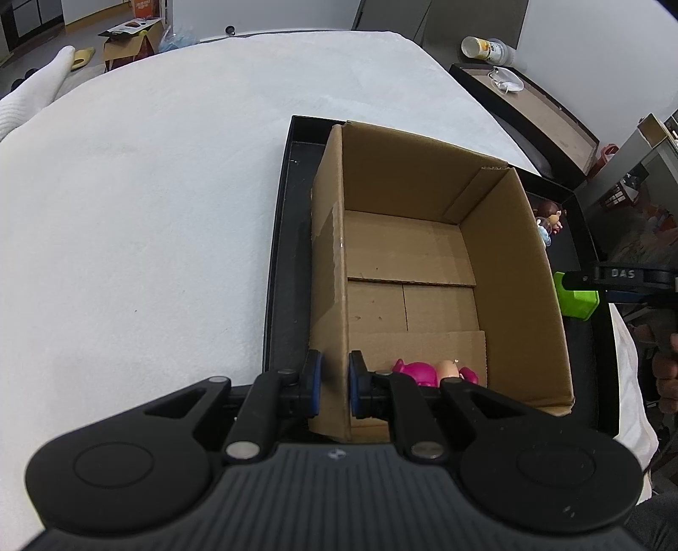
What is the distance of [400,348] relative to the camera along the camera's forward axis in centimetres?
23.5

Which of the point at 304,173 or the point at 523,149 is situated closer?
the point at 304,173

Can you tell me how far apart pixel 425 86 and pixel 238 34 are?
1204mm

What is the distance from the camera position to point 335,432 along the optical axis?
0.14 meters

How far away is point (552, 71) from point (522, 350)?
3.152 feet

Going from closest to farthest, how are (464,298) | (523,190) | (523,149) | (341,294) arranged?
(341,294), (523,190), (464,298), (523,149)

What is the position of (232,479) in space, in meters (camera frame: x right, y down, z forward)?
(-0.019, 0.036, 0.047)

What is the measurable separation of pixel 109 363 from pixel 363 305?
0.21m

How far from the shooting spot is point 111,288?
0.707ft

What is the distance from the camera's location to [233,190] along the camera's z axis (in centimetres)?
27.8

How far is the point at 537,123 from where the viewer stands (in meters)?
0.56

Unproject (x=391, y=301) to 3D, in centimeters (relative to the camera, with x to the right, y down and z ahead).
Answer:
(4.5, 1.5, 25.6)

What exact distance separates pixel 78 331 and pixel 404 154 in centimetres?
30.0

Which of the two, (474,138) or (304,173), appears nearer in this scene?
(304,173)

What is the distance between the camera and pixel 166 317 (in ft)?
0.72

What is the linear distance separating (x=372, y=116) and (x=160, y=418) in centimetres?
40.5

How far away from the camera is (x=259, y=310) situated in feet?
0.78

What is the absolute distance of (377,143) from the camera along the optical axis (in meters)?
0.21

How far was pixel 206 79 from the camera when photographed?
0.34 m

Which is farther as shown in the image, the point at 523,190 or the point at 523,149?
the point at 523,149

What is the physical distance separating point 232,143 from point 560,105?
0.93 metres

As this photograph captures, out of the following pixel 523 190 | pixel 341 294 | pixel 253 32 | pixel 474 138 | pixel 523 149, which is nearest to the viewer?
pixel 341 294

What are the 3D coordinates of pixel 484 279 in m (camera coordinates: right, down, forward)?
(0.132, -0.003, 0.261)
